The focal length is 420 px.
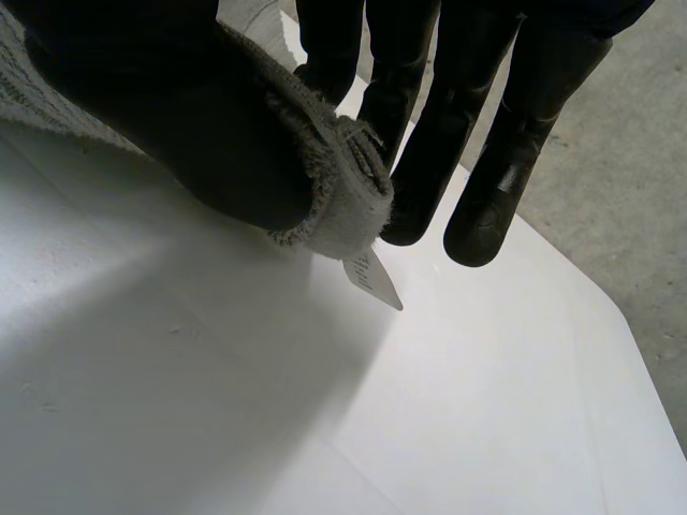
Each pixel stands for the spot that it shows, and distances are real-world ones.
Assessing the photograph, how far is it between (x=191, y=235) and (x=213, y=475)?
0.322ft

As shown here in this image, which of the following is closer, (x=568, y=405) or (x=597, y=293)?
(x=568, y=405)

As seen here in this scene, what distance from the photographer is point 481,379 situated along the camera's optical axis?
244mm

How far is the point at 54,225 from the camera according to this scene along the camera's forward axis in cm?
14.5

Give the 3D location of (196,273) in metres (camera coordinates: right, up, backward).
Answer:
(-0.057, -0.008, -0.170)

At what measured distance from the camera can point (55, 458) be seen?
10.4 cm

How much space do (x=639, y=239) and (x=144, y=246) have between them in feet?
2.094

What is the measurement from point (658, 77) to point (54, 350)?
0.652 m

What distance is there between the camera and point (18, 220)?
5.45 inches

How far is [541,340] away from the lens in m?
0.338

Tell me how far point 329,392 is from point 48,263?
4.31 inches

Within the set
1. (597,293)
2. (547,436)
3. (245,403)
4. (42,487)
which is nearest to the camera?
(42,487)

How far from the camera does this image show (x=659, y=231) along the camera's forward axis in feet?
1.845

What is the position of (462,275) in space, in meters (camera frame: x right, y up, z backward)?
(0.096, -0.017, -0.334)

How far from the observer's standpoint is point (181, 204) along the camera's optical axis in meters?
0.192

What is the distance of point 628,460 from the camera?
0.288 m

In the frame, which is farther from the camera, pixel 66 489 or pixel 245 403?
pixel 245 403
